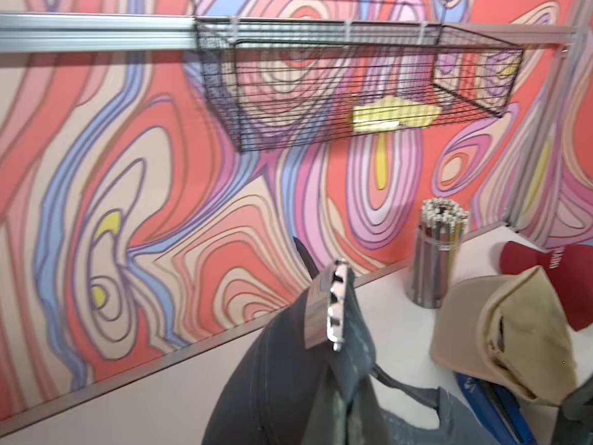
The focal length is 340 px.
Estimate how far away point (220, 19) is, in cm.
39.5
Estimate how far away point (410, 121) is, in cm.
39.9
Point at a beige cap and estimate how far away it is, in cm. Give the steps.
Pixel: (502, 338)
Opposite edges: (432, 358), (569, 331)
Size in pixels = sqrt((569 - 432)**2 + (358 - 331)**2) = 140 px
Physical size ~ 23.1 cm
Distance from the camera = focal length * physical size / size in pixels = 340 * 23.1 / 140 = 56.1 cm
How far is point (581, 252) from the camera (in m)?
0.674
